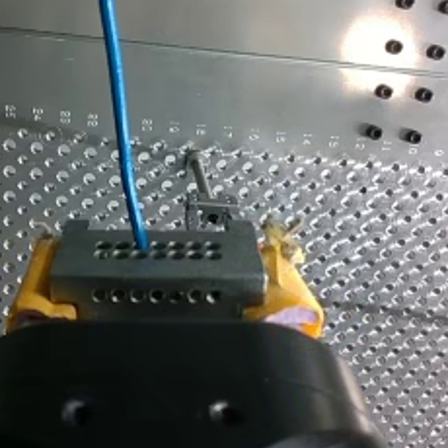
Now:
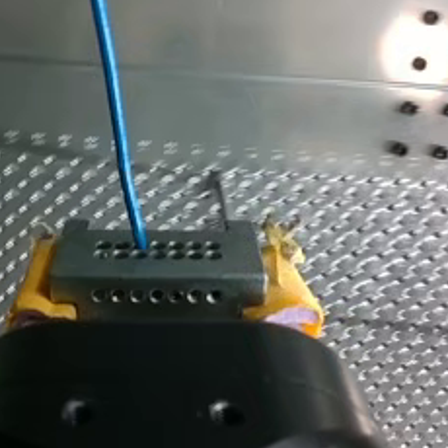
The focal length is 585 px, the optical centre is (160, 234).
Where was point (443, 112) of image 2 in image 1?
[415, 96]
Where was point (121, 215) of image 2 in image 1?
[96, 192]
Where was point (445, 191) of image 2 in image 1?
[416, 176]
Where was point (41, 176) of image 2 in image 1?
[14, 149]
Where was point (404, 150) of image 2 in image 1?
[377, 134]
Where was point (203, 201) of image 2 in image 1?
[179, 180]
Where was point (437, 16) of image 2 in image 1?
[411, 0]
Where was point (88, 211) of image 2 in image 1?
[63, 187]
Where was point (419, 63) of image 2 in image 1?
[394, 45]
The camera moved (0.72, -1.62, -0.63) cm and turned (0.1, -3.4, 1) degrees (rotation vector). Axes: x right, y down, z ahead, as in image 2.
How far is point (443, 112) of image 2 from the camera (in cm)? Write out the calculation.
Match in image 1: (415, 96)
Lens distortion: small
With the camera's turn undone = (415, 96) rotated by (-0.1, 3.4, -1) degrees = (455, 88)
Shift in y = 88 − 112 = -24 px
Pixels from centre = 88 − 234 = -146 px
Depth = (focal length × move down − pixels from centre × move ahead) / shift = (585 × (-1.62) − (-146) × (-0.63)) / (-24) = (-947.7 − 91.98) / (-24) = -1039.68 / (-24) = 43.3 cm
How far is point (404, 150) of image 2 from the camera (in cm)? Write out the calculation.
Match in image 1: (377, 134)
Lens distortion: small
With the camera's turn undone = (377, 134) rotated by (-0.1, 3.4, -1) degrees = (416, 128)
Shift in y = 128 − 150 = -22 px
Pixels from centre = 128 − 234 = -106 px
Depth = (focal length × move down − pixels from centre × move ahead) / shift = (585 × (-1.62) − (-106) × (-0.63)) / (-22) = (-947.7 − 66.78) / (-22) = -1014.48 / (-22) = 46.1 cm
